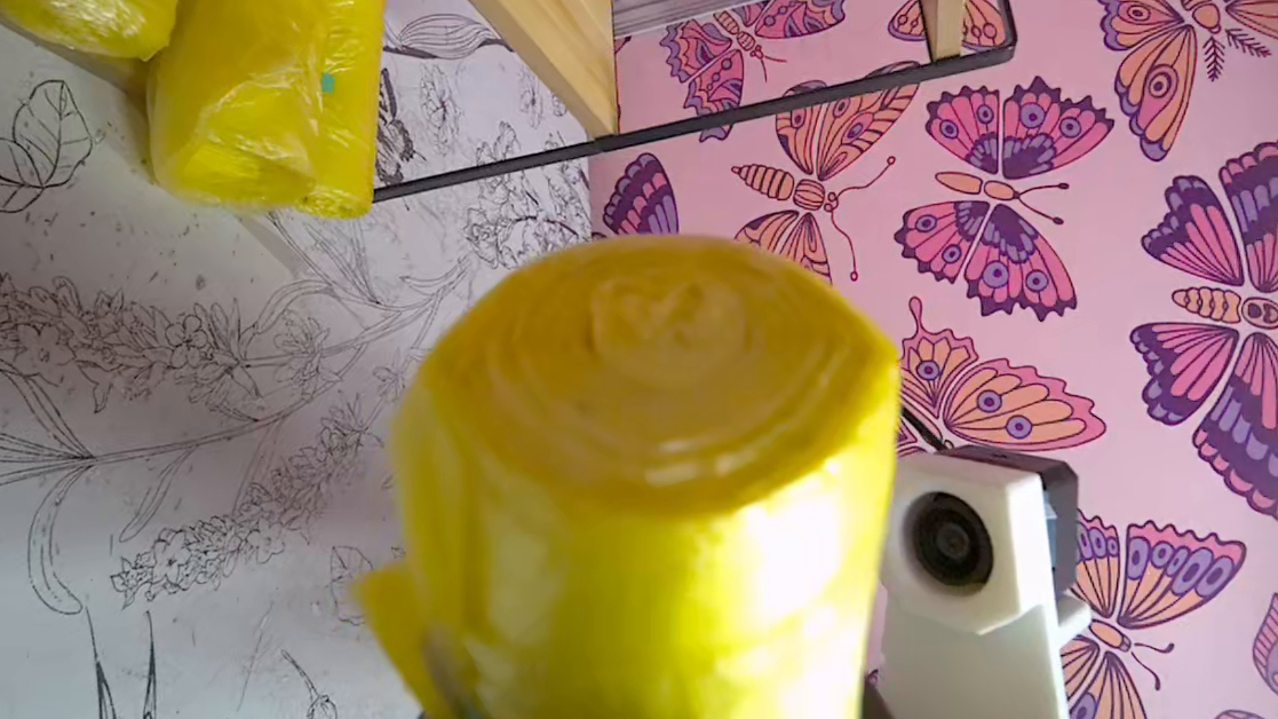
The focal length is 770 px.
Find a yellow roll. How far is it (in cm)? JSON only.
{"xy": [675, 673], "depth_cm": 5.5}
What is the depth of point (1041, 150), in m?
0.774
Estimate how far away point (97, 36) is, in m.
0.283
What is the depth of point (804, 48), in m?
0.888
